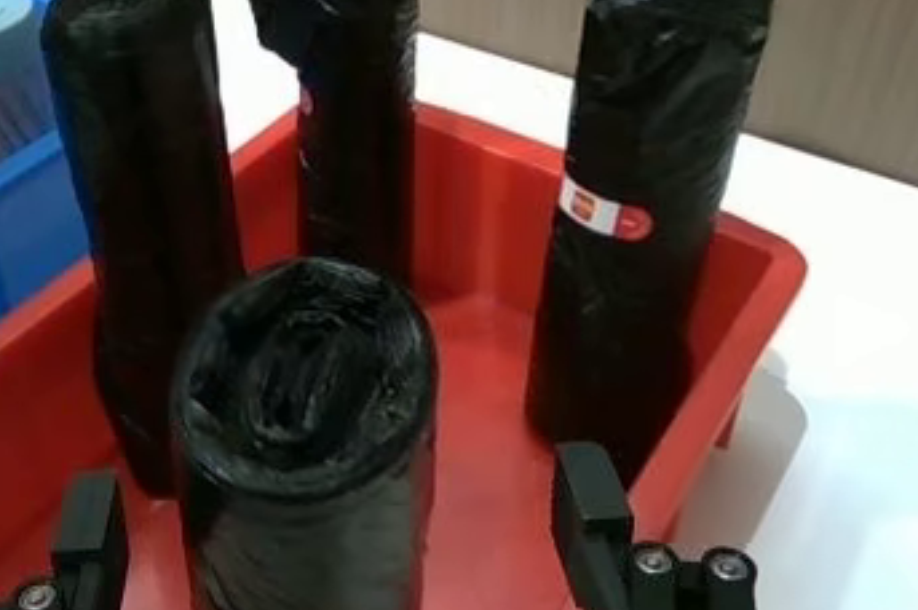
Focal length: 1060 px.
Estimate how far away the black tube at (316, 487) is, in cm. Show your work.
True size: about 3.6 cm
Opposite edges: (179, 496), (430, 481)
Size in pixels = sqrt((430 - 179)^2 + (496 - 481)^2) = 251 px
Distance = focal length * true size / size in pixels = 1060 * 3.6 / 251 = 15.2 cm
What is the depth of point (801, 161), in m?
0.468
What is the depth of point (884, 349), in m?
0.375
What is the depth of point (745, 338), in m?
0.284
